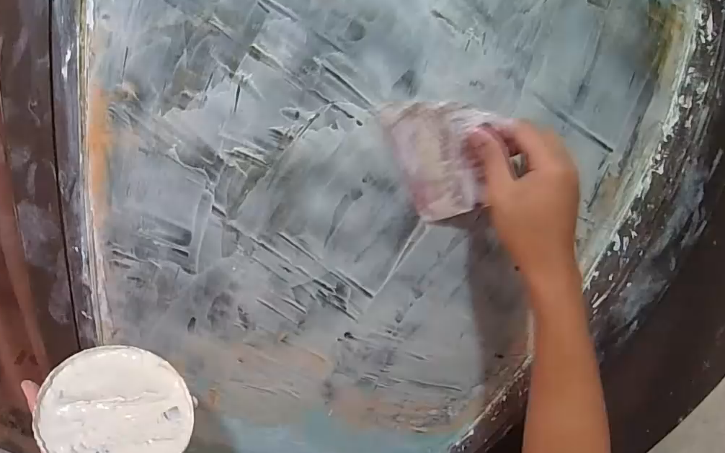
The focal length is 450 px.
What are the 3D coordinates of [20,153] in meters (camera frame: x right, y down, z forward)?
(-0.368, -0.097, 0.381)

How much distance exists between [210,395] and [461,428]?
396mm

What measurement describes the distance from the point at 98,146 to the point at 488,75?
377 millimetres

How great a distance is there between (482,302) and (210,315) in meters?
0.329

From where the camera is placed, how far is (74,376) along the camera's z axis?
1.119 feet

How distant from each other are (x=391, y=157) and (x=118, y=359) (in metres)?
0.326

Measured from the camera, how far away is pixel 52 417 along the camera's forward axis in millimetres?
302

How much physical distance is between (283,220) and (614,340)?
1.394 ft

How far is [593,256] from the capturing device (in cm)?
47.4

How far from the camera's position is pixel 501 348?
1.808 feet

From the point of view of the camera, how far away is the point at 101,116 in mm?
364

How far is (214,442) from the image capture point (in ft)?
2.147

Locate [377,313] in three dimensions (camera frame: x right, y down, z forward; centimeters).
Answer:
(1.9, 9.9, 51.0)

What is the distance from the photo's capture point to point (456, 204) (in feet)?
1.373

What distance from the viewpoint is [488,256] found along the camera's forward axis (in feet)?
1.540

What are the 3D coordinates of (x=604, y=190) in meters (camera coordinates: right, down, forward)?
(0.269, -0.047, 0.431)

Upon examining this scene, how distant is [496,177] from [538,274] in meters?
0.081

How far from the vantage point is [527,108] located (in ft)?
1.270
